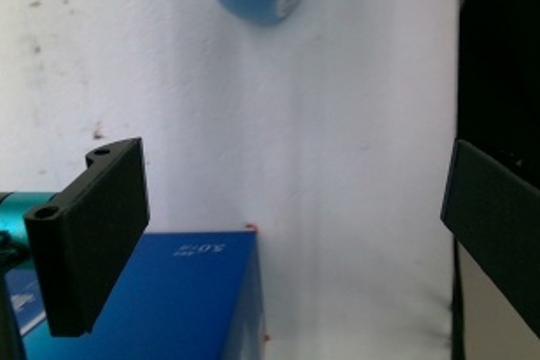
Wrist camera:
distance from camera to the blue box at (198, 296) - 208mm
